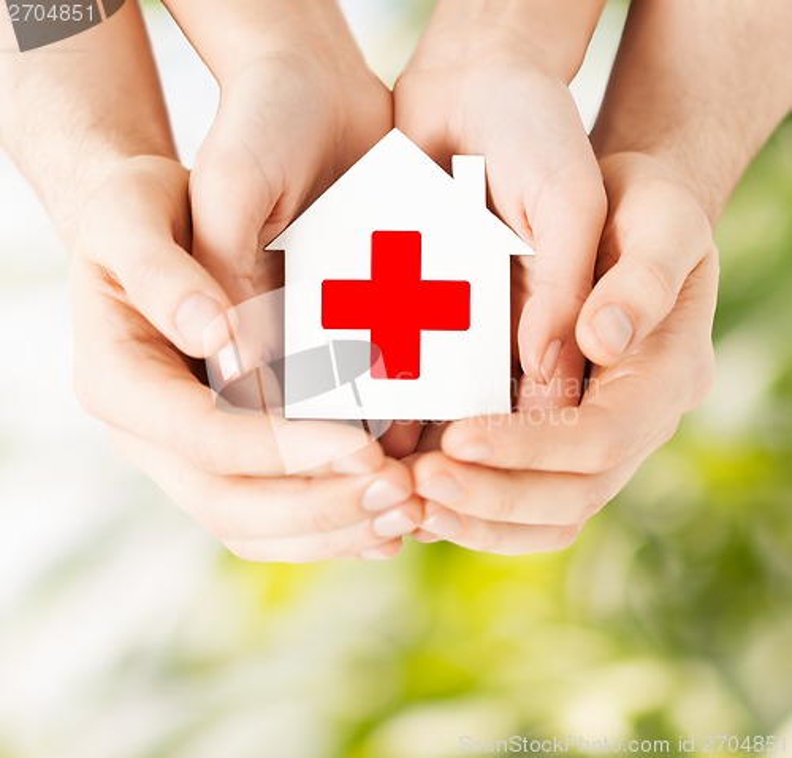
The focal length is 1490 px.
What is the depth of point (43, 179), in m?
0.661
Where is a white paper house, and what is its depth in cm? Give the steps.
Pixel: (401, 291)
Opposite edges: (398, 418), (404, 136)
Apparent size = sqrt((404 - 398)**2 + (418 - 136)**2) = 282 px
True size ~ 10.1 cm
Depth = focal length * true size / apparent size = 1490 * 10.1 / 282 = 53.4 cm
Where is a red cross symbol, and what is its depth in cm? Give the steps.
Pixel: (395, 304)
Opposite edges: (327, 279), (466, 329)
Apparent size = sqrt((466 - 327)**2 + (329 - 279)**2) = 148 px
True size ~ 5.3 cm
Depth = focal length * true size / apparent size = 1490 * 5.3 / 148 = 53.4 cm
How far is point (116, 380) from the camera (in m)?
0.499
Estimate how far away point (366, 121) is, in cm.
60.9
